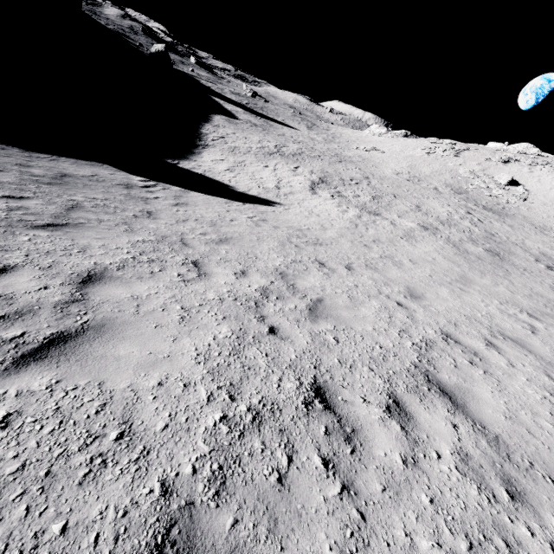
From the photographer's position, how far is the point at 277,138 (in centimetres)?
3931

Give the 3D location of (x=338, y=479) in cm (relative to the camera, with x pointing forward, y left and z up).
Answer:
(254, -56, -185)

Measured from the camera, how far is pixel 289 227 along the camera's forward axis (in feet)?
41.4

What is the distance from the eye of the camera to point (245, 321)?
461cm

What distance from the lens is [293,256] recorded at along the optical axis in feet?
29.2

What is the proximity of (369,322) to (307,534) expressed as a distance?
4186 millimetres

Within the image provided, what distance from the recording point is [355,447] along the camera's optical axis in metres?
2.91

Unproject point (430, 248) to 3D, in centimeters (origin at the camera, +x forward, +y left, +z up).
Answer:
(1423, -789, 149)

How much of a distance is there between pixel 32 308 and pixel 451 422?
18.2ft

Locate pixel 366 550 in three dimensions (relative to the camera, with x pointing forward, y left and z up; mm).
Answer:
(2088, -675, -2059)

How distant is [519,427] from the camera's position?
3.91 meters

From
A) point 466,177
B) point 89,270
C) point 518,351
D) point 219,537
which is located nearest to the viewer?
point 219,537

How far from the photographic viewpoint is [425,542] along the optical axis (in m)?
2.26

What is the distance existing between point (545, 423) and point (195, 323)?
5.43 m

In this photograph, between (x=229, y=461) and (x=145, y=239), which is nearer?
(x=229, y=461)

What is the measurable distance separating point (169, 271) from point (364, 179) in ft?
89.3

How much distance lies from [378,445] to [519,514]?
1406 mm

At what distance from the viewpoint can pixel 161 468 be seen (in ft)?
7.15

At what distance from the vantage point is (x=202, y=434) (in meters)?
2.54

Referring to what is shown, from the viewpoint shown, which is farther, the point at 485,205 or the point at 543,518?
the point at 485,205

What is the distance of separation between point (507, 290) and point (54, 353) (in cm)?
1373

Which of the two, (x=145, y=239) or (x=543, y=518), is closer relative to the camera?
(x=543, y=518)

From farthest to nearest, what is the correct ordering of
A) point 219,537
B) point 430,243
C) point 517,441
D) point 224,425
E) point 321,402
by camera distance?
point 430,243 > point 517,441 > point 321,402 > point 224,425 > point 219,537
